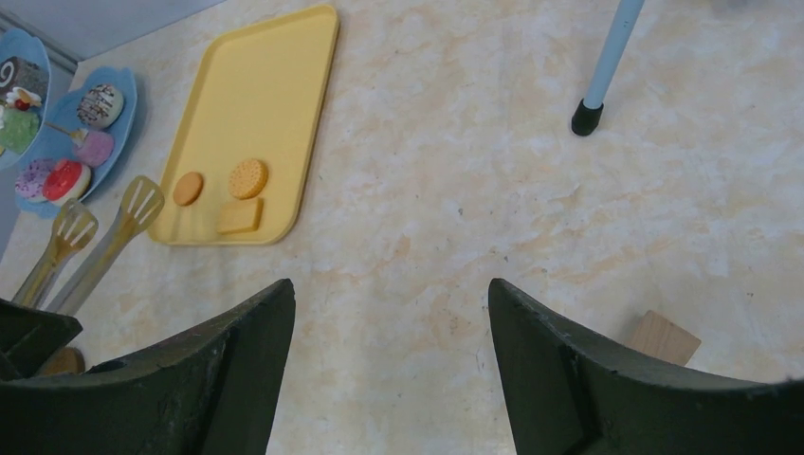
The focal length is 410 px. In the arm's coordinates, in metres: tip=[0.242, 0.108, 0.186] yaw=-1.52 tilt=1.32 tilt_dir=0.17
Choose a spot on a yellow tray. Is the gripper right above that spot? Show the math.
Yellow tray: at (252, 111)
Going straight down, the gripper lands at: (494, 351)
Error right in the image ≈ -0.264 m
Error up in the image ≈ 0.294 m
Image right, in the arm's axes = (cos(yaw), sin(yaw)) = (cos(-1.52), sin(-1.52)) = (0.051, -0.999)
Image up, in the arm's axes = (-sin(yaw), cos(yaw)) = (0.999, 0.051)
Move = error right * image right + error up * image up = -0.264 * (0.051, -0.999) + 0.294 * (0.999, 0.051) = (0.280, 0.279) m
Target = tip + move = (0.242, 0.108) + (0.280, 0.279) = (0.522, 0.387) m
Length of the move = sqrt(0.280^2 + 0.279^2) = 0.395 m
Lined up (within 0.02 m)? 0.395 >= 0.02, so no
